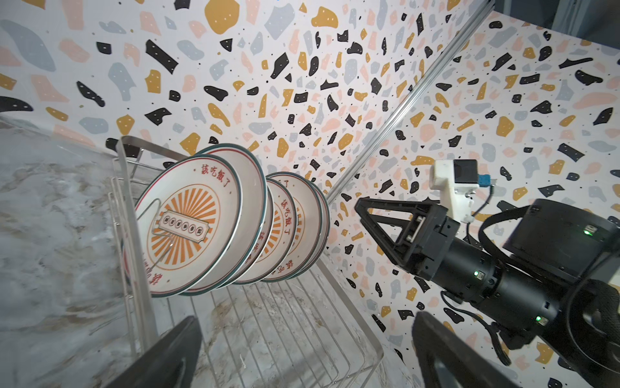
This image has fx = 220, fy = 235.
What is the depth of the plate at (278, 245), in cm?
34.0
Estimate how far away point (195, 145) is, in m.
0.535
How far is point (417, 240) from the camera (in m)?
0.213
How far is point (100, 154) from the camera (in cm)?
41.1
